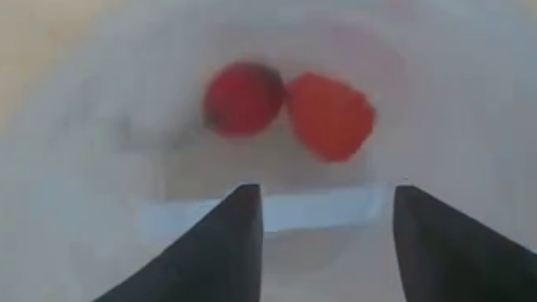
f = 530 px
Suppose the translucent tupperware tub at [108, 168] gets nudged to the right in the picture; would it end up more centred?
yes
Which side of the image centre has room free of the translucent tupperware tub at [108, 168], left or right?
right
